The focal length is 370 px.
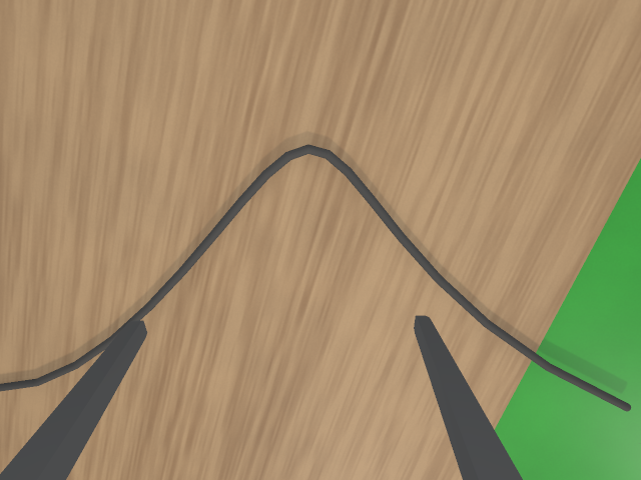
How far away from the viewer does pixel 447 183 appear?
14.8cm

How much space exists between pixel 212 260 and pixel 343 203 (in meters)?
0.063

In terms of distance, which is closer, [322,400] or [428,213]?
[428,213]

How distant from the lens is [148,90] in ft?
0.472

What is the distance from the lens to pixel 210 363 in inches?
6.99

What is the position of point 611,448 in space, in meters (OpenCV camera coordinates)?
(0.145, 0.104, 0.184)

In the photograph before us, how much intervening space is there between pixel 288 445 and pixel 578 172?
0.599 ft

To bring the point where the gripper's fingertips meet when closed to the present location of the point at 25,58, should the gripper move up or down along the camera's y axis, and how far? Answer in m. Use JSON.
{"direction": "up", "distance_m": 0.091}

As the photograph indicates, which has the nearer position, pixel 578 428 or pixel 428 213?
pixel 428 213

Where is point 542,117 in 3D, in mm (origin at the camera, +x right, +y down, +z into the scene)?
(84, -47, 140)

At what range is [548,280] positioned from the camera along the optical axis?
0.158 m

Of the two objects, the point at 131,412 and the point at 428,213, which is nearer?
the point at 428,213

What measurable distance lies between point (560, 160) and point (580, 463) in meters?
0.156

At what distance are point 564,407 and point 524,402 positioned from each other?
0.064 feet

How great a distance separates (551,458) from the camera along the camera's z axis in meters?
0.187

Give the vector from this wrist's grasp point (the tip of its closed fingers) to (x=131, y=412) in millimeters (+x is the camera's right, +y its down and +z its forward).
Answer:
(-87, 68, 99)

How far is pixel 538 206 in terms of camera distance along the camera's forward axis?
14.9 centimetres

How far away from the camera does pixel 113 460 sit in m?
0.198

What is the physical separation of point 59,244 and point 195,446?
0.397 feet

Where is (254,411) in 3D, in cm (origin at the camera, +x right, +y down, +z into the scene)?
(-3.3, 8.6, 18.4)

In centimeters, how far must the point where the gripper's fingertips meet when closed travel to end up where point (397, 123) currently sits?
9.4

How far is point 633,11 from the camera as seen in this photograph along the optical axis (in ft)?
0.423

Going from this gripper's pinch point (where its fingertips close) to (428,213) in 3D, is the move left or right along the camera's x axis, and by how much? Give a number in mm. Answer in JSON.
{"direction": "right", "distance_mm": 54}

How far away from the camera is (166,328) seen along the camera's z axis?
17.3 cm

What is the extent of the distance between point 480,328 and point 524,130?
0.086 metres
